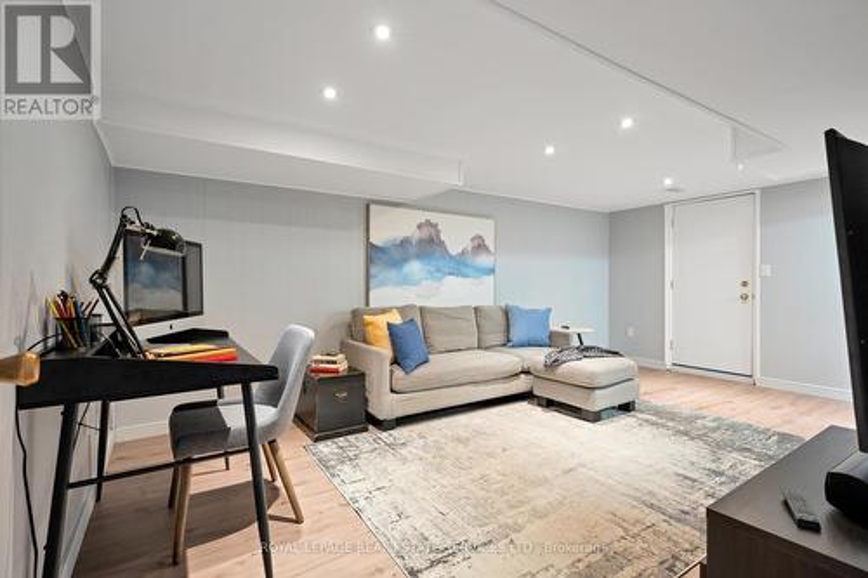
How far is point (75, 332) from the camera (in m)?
1.400
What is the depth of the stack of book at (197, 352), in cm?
148.1
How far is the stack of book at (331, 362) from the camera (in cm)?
319.6
